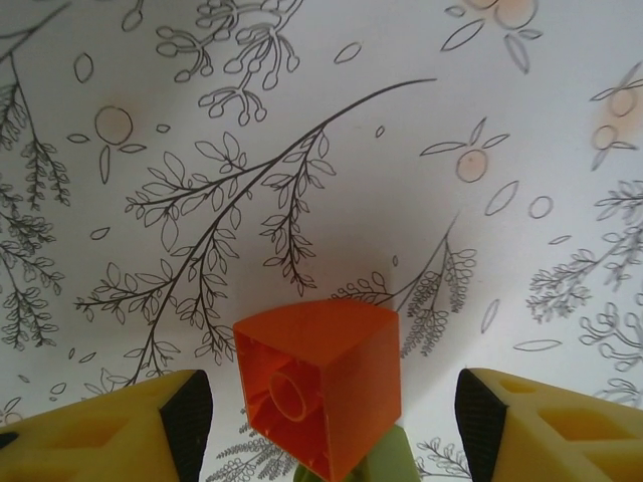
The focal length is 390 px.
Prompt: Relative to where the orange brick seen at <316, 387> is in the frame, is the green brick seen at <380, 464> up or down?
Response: down

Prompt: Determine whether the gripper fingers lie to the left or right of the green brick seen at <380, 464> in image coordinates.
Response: left

